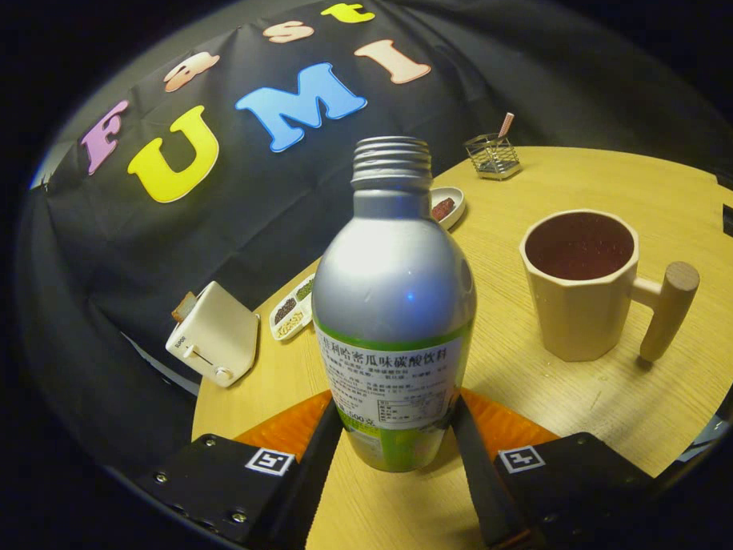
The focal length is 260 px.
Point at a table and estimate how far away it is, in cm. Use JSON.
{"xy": [598, 407], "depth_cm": 14.0}
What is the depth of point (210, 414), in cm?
36.9
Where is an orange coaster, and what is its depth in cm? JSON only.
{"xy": [286, 427], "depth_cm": 9.5}
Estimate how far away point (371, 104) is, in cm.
62.0
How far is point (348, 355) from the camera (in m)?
0.085
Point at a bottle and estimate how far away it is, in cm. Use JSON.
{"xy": [394, 312], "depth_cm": 7.6}
